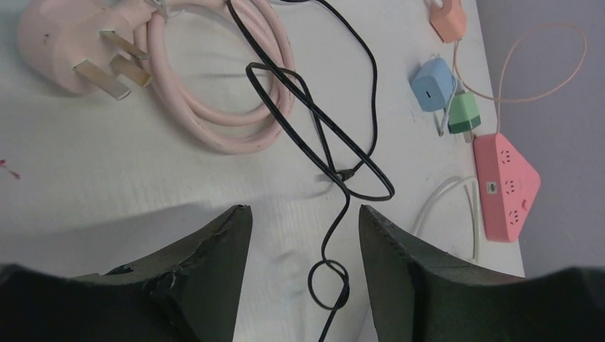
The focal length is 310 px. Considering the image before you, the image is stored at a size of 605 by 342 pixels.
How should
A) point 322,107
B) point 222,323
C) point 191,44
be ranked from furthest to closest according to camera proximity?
point 322,107 → point 191,44 → point 222,323

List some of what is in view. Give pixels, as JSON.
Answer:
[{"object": "pink coiled cable", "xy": [235, 121]}, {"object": "black cable", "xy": [336, 164]}]

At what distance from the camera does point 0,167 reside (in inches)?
4.17

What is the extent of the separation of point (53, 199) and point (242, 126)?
0.301 ft

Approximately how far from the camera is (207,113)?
153 mm

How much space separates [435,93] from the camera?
30.9 cm

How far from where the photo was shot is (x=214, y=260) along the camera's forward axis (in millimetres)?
93

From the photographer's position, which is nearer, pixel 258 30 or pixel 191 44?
pixel 191 44

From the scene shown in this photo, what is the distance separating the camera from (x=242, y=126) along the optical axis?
0.571ft

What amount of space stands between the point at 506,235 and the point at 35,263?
18.13 inches

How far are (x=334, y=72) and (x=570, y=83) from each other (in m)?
0.48

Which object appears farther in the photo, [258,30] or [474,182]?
[474,182]

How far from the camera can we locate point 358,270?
22.8cm

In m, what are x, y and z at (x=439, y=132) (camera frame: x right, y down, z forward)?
(0.150, -0.047, 0.350)

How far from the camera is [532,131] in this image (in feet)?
1.77

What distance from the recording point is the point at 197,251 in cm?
8.8

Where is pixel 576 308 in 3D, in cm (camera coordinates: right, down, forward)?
(2.9, 1.4, 3.3)

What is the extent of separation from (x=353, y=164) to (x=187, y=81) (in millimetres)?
134
